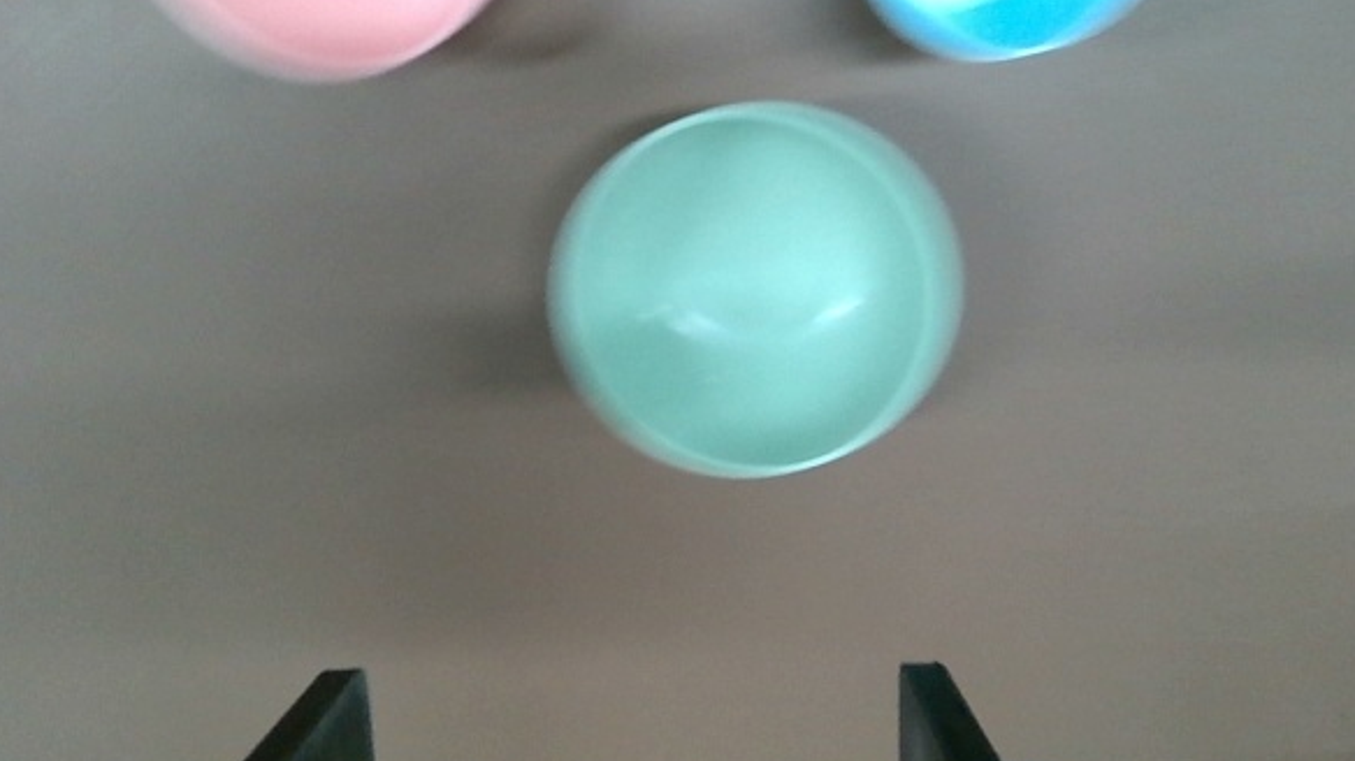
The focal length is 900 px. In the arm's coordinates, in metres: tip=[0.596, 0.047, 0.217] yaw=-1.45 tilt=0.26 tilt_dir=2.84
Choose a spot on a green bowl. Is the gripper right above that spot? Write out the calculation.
Green bowl: pixel (755, 286)
Going straight down, the gripper lands at: (721, 318)
Gap right in the picture ≈ 0.013 m
Gap up in the picture ≈ 0.013 m
Picture right, in the arm's axes = (cos(yaw), sin(yaw)) = (cos(-1.45), sin(-1.45)) = (0.121, -0.993)
Picture up, in the arm's axes = (-sin(yaw), cos(yaw)) = (0.993, 0.121)
Move = gap right * picture right + gap up * picture up = 0.013 * (0.121, -0.993) + 0.013 * (0.993, 0.121) = (0.014, -0.011) m
New position = tip + move = (0.596, 0.047) + (0.014, -0.011) = (0.610, 0.036) m
Distance to move = sqrt(0.014^2 + (-0.011)^2) = 0.018 m
Lined up (within 0.02 m)? 0.018 < 0.02, so yes
